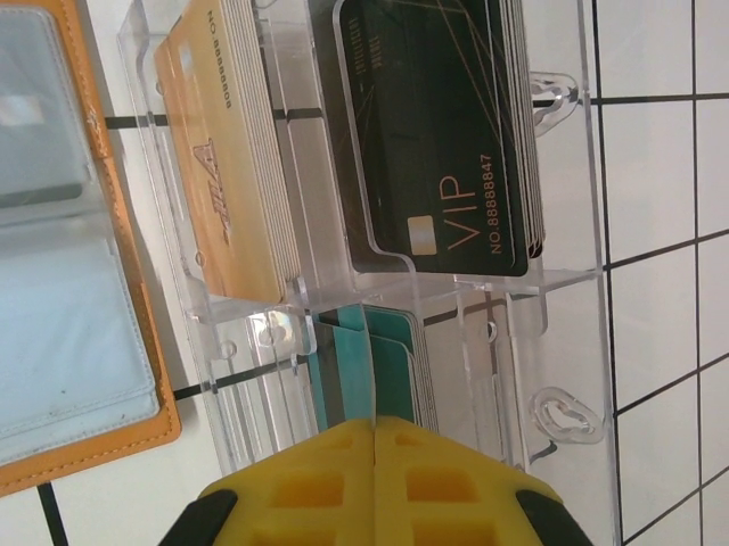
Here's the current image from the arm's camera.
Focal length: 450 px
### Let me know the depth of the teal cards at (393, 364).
Approximately 125 mm

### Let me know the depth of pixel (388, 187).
Approximately 122 mm

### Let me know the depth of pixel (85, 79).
Approximately 142 mm

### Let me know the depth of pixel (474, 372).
Approximately 234 mm

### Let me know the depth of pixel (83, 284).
Approximately 140 mm

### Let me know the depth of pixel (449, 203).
Approximately 113 mm

